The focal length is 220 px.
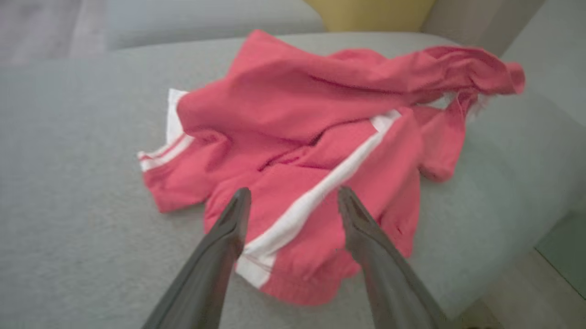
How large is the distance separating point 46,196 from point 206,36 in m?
0.473

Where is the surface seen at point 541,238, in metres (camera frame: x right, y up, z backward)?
(0.294, -0.076, -0.248)

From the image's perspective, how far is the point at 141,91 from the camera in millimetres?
253

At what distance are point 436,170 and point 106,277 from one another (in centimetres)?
28.8

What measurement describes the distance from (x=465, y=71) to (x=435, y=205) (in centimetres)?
14.6

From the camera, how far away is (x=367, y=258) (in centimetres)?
7.4

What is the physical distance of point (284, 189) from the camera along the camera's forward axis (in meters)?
0.161

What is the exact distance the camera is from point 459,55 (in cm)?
22.6

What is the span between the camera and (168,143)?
0.663 feet

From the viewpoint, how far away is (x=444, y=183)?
24.6cm

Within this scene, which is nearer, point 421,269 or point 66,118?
point 421,269

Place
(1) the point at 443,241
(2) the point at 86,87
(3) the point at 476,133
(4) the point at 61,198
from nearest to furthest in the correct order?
(4) the point at 61,198 < (1) the point at 443,241 < (2) the point at 86,87 < (3) the point at 476,133

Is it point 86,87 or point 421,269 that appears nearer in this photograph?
point 421,269

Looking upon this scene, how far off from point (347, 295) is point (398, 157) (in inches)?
4.65

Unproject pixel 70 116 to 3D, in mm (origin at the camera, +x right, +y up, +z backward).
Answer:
(-227, 60, -218)

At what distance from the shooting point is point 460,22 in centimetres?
63.8

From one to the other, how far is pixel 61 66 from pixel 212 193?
305mm

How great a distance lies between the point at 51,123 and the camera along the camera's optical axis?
0.687ft

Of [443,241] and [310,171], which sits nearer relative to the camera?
[310,171]

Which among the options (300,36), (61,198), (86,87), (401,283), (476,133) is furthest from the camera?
(300,36)

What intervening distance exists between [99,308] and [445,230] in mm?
289

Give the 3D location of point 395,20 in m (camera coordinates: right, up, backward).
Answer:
(0.301, 0.453, -0.638)

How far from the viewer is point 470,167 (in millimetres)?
268
